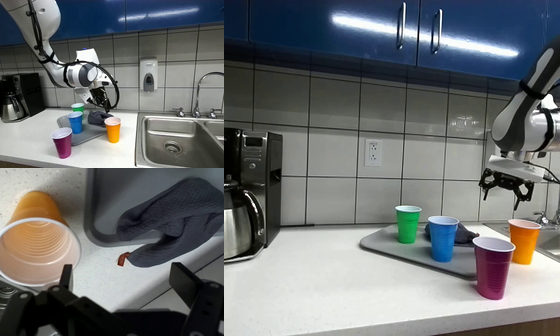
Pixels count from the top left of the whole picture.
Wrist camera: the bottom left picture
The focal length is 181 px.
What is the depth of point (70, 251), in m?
0.225
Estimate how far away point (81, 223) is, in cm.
31.9
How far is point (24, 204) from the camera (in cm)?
21.9
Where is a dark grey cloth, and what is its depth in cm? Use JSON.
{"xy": [177, 214], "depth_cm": 27.2}
